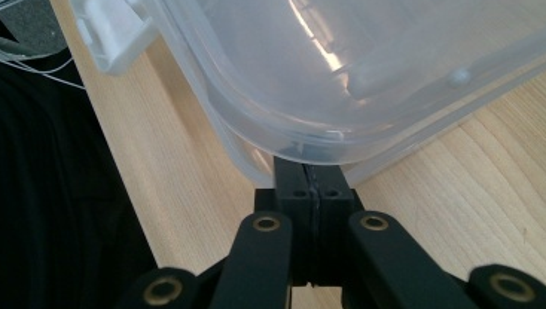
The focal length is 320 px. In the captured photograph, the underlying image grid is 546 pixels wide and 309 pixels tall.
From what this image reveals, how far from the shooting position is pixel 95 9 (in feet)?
0.66

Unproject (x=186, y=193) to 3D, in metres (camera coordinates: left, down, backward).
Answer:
(0.061, 0.028, -0.231)

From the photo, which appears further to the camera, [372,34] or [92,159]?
[92,159]

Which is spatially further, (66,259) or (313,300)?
(66,259)

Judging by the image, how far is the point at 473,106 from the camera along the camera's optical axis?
0.743 ft

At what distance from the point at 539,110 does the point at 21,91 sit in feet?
1.41

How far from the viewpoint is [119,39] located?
0.19m

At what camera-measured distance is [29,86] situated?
12.12 inches

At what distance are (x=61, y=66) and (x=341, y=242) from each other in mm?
401

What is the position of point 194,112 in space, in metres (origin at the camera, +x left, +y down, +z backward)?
(0.061, -0.033, -0.249)

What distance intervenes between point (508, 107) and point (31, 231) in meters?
0.35

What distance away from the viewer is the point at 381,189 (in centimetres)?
22.1

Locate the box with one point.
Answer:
(377, 51)

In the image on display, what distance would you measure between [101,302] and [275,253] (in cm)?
24.6

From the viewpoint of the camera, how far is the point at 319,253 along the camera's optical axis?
0.08 metres

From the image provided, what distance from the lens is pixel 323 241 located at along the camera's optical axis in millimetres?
79

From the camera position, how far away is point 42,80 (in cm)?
32.9

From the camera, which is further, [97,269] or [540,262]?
[97,269]
